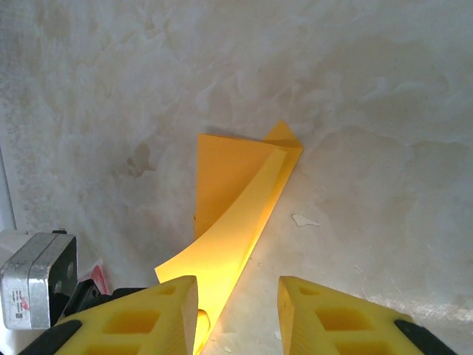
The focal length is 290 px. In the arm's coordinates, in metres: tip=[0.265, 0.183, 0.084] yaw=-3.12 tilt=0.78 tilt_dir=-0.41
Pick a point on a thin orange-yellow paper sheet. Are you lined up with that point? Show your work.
Thin orange-yellow paper sheet: pixel (244, 174)
Spot straight below the gripper: (335, 233)
Gap right in the image ≈ -0.058 m
Gap up in the image ≈ 0.026 m
Image right, in the arm's axes = (cos(yaw), sin(yaw)) = (cos(-3.12), sin(-3.12)) = (-1.000, -0.022)
Image up, in the arm's axes = (-sin(yaw), cos(yaw)) = (0.022, -1.000)
Move = gap right × image right + gap up × image up = -0.058 × (-1.000, -0.022) + 0.026 × (0.022, -1.000) = (0.059, -0.025) m
Goal = tip + move = (0.265, 0.183) + (0.059, -0.025) = (0.324, 0.158) m
Length of the move = √(0.059² + (-0.025)²) = 0.064 m
Lined up (within 0.02 m)? 0.064 ≥ 0.02, so no
